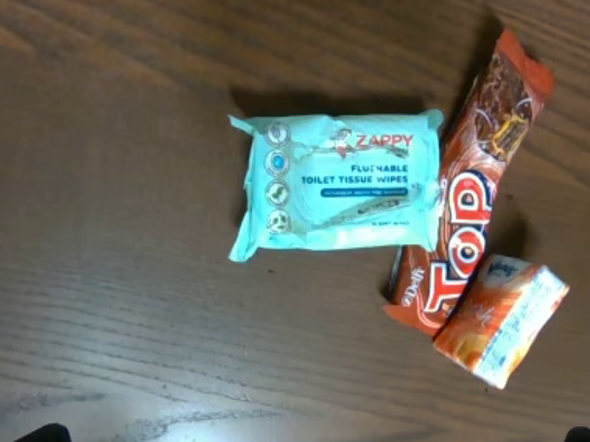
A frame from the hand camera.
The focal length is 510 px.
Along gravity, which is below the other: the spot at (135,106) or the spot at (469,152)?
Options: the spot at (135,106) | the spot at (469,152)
the spot at (135,106)
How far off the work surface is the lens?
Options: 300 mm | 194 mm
300 mm
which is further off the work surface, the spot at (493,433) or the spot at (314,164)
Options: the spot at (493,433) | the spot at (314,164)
the spot at (314,164)
